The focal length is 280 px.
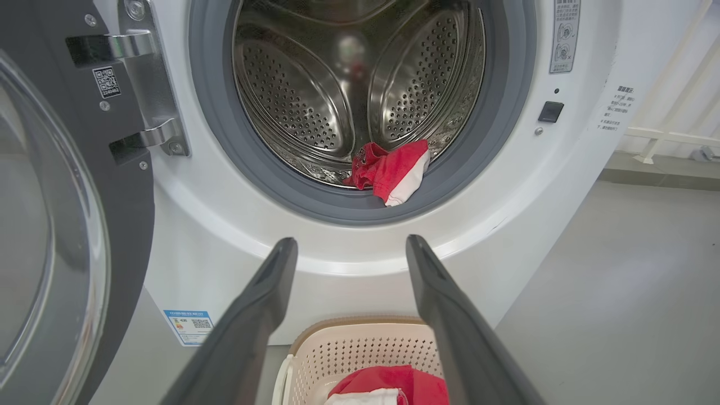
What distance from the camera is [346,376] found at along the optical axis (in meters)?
0.453

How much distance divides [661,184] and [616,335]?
1.082 meters

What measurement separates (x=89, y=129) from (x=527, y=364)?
0.731 meters

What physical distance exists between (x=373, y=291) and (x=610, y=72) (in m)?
0.400

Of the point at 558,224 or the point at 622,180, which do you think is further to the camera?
the point at 622,180

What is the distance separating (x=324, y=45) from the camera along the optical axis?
1.847 feet

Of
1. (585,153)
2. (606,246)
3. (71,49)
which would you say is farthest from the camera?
(606,246)

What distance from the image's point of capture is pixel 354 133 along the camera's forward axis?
2.141ft

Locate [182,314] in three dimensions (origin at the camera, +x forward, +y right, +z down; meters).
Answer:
(0.450, -0.294, 0.196)

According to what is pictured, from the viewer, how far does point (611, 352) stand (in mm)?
555

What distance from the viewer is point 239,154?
1.013ft

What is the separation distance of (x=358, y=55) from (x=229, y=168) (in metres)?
0.396

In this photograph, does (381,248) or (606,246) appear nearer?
(381,248)

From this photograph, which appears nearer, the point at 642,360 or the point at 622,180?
the point at 642,360

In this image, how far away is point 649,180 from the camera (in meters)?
1.203

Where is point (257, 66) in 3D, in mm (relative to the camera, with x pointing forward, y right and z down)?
(540, -201, -260)

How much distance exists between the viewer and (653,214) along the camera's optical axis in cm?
101.5

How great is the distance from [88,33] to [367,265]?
1.258 feet

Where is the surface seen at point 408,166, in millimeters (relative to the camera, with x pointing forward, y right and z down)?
(388, 69, -43)

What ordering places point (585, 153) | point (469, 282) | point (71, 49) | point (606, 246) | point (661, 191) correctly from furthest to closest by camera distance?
point (661, 191), point (606, 246), point (469, 282), point (585, 153), point (71, 49)

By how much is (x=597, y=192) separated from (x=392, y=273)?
117.8cm

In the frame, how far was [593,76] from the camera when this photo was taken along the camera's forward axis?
275 millimetres

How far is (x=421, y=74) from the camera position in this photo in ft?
1.981
